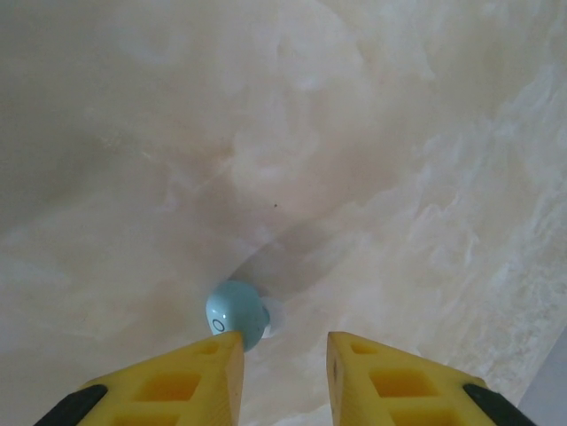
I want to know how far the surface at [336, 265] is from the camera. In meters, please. It's roughly 0.126 meters from the lens.
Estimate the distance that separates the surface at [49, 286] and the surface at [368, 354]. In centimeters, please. About 7.3 centimeters.
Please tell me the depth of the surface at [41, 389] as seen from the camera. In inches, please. 3.3 inches or so.
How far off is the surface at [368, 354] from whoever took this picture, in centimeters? Close to 7.5 centimeters.
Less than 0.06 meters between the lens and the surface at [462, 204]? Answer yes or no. no
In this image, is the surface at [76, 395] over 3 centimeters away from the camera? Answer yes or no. yes
